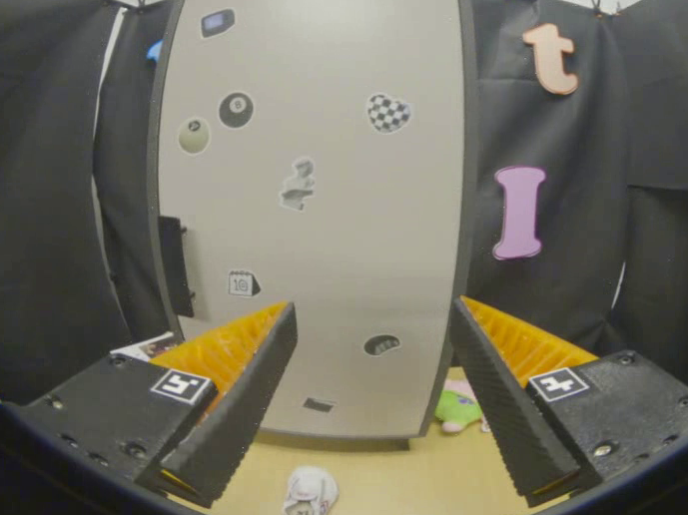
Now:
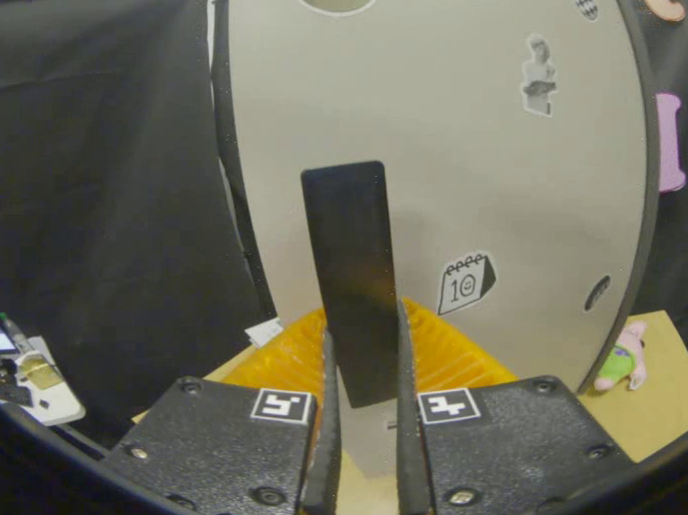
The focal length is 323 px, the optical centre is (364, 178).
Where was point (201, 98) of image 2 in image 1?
[84, 113]
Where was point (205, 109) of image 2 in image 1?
[86, 124]
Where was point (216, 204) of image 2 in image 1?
[83, 217]
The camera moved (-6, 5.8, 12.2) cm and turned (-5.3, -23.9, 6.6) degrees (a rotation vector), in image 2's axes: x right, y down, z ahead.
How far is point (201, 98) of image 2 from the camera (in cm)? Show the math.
Match in image 1: (84, 113)
Lens distortion: too large to triangulate
Depth ~ 96.3 cm
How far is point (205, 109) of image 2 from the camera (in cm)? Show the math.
Match in image 1: (86, 124)
Lens distortion: too large to triangulate
Depth ~ 97.6 cm
